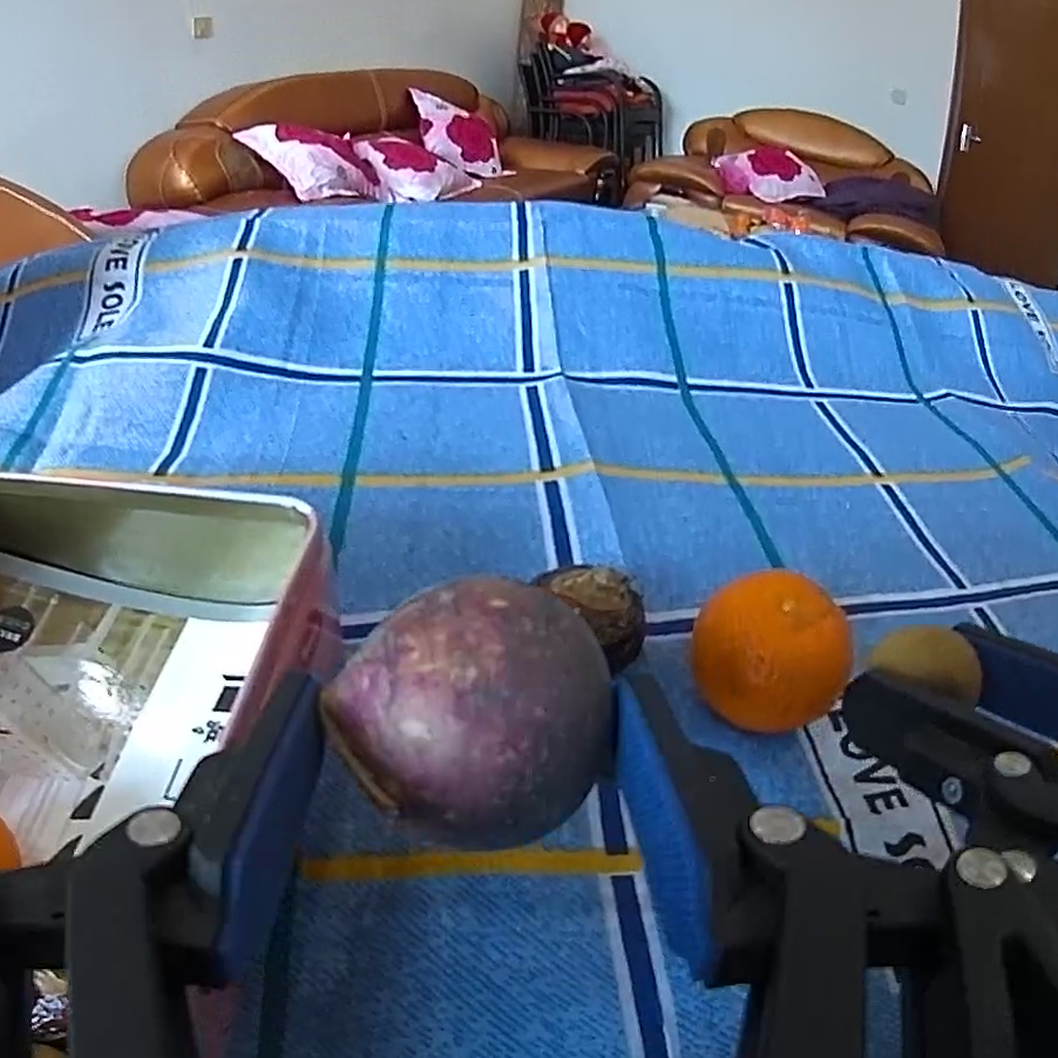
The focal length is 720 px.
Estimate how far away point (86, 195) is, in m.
2.016
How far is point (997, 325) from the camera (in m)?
0.374
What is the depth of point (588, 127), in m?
3.453
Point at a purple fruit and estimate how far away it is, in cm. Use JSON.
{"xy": [477, 713], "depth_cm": 10.1}
